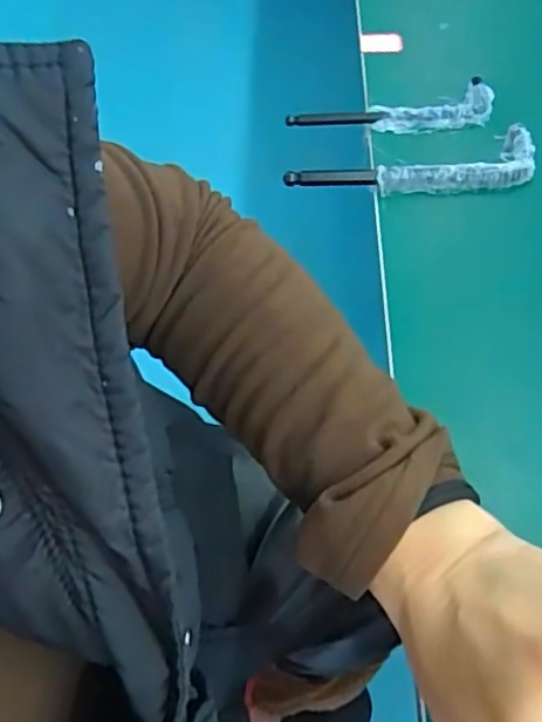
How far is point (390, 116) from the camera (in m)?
0.506
